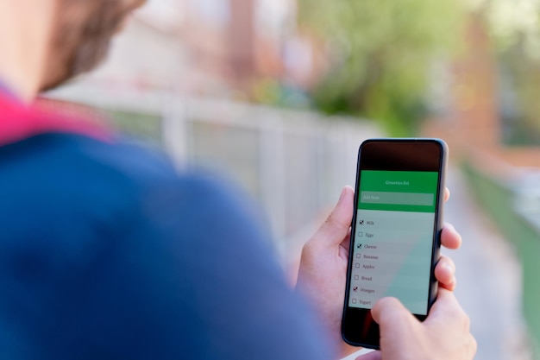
The smartphone lies at roughly 73.6 centimeters from the camera.
The real-world length of the smartphone comes to approximately 14.2 centimeters.
The smartphone measures 5.9 centimeters across.
